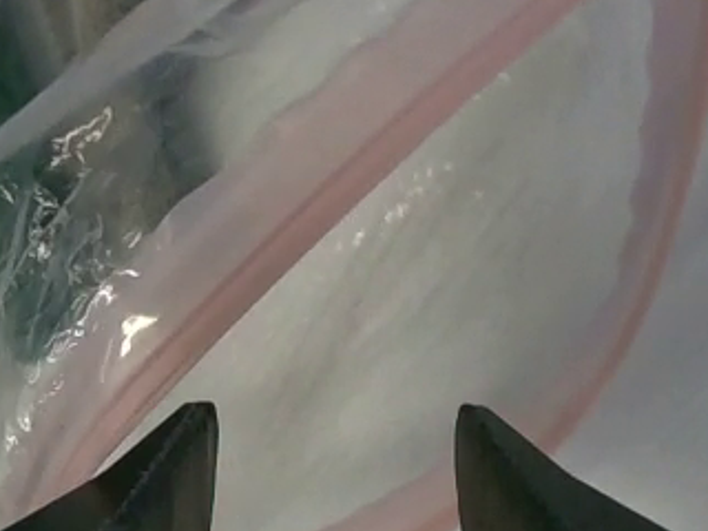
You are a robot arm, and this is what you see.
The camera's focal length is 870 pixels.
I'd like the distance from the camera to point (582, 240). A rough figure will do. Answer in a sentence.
The range from the camera to point (582, 240) is 20 cm.
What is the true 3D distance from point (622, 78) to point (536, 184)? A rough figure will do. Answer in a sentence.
The vector from point (622, 78) to point (536, 184) has a length of 3 cm.
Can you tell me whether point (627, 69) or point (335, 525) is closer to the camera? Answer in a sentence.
In this photo, of point (627, 69) and point (335, 525), the one closer to the camera is point (627, 69).
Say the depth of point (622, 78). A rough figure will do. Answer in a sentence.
From where the picture was taken, point (622, 78) is about 20 cm away.
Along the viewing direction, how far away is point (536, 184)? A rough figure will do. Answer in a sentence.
Looking through the camera, point (536, 184) is about 21 cm away.
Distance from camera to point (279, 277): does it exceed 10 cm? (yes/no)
yes
